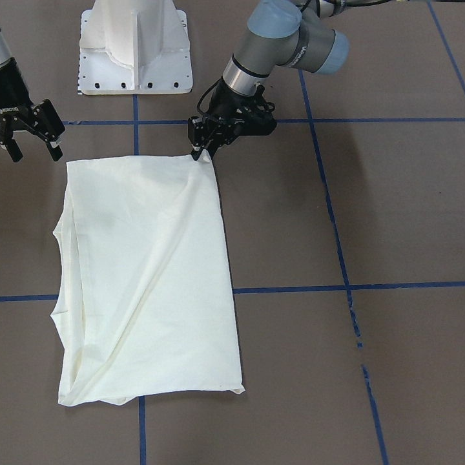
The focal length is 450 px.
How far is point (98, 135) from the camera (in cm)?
97.9
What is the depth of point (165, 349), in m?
0.771
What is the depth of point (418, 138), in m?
1.018
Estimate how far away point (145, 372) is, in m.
0.750
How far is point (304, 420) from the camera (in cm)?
75.3
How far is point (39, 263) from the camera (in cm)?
85.0
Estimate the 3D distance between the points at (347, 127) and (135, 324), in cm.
65.7
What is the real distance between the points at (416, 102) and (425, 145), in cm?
12.5
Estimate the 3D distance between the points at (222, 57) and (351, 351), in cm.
73.1
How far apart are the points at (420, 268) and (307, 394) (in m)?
0.353
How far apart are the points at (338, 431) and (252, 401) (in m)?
0.149
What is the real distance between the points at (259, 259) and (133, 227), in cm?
25.8
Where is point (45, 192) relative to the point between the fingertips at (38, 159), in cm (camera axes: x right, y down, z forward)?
-2.1, 4.7, 12.0
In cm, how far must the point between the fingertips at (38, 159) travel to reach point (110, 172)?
16.8
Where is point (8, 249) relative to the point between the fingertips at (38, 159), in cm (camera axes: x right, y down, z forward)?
-7.5, 16.4, 6.1
